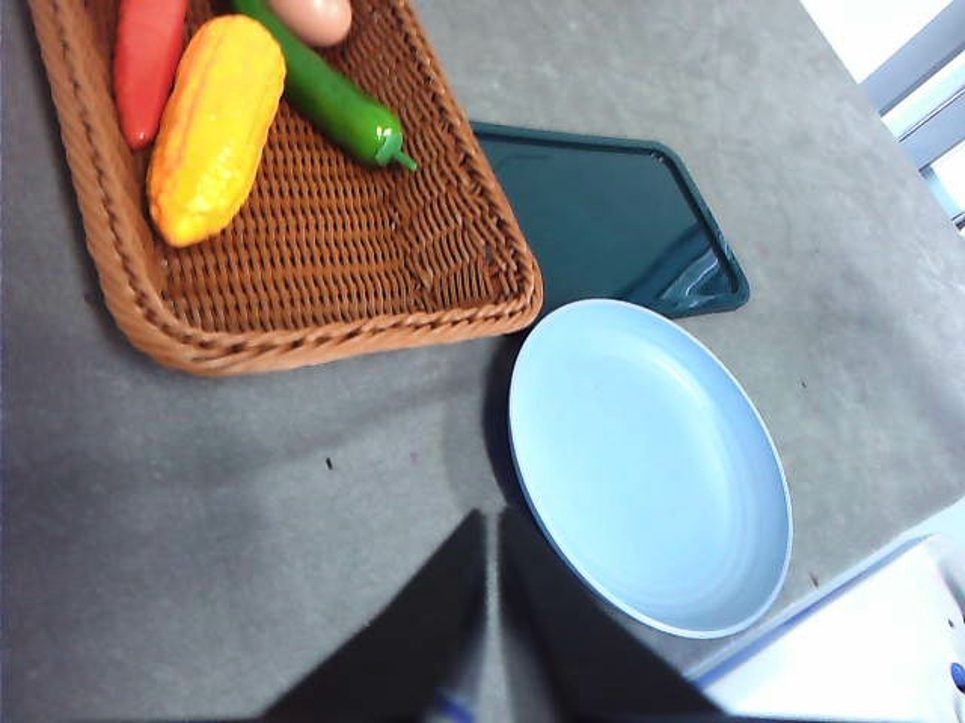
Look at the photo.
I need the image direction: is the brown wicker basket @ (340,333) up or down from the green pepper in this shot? down
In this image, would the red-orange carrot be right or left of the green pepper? left
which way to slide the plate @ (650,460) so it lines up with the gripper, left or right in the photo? left
